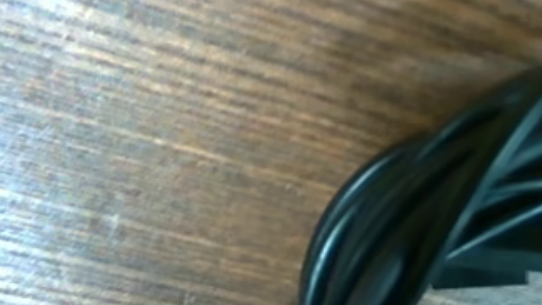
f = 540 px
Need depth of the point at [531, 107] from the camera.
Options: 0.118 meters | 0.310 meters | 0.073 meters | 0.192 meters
0.073 meters
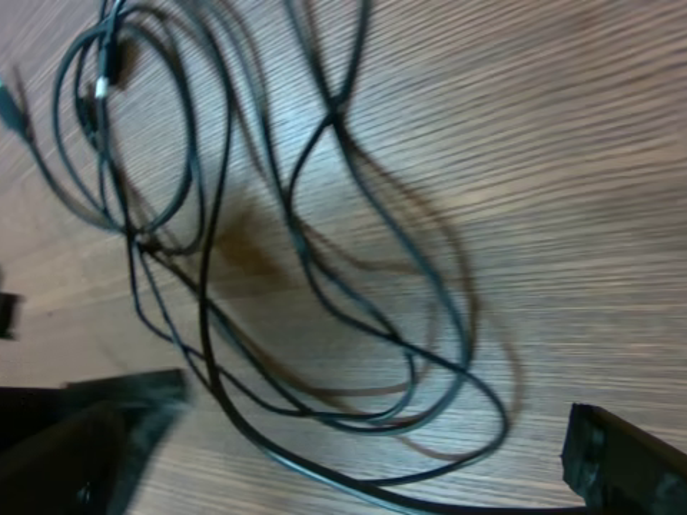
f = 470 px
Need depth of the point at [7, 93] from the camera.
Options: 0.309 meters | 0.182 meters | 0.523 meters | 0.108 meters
0.309 meters
